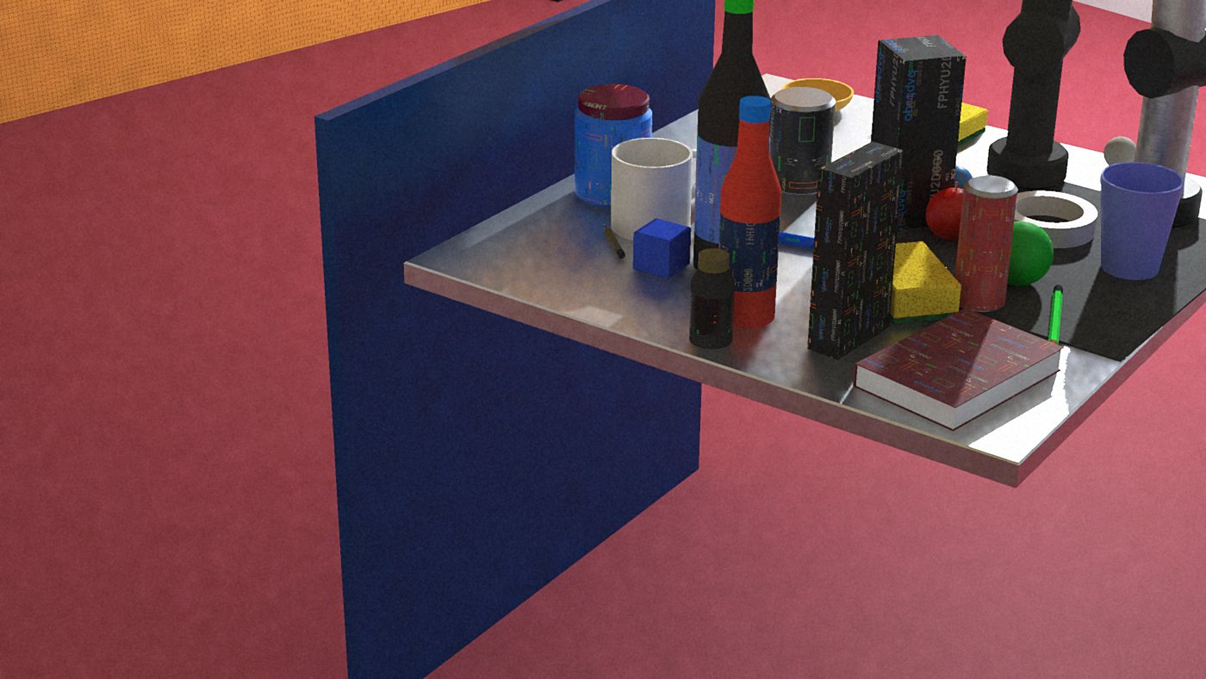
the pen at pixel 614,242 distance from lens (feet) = 7
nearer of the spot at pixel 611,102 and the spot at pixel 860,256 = spot at pixel 860,256
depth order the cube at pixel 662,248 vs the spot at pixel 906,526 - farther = spot at pixel 906,526
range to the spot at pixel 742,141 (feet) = 6
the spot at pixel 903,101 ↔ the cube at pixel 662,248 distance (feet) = 1
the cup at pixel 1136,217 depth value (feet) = 7
